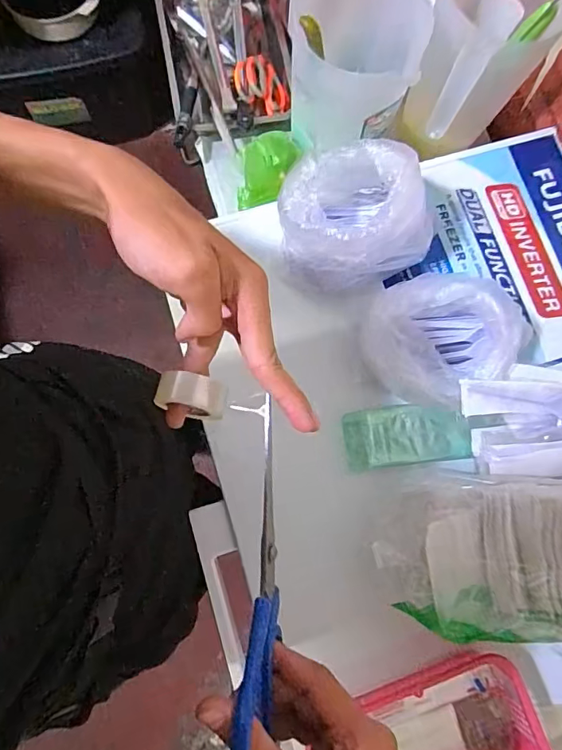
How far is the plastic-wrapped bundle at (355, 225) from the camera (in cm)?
54.9
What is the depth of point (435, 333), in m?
0.50
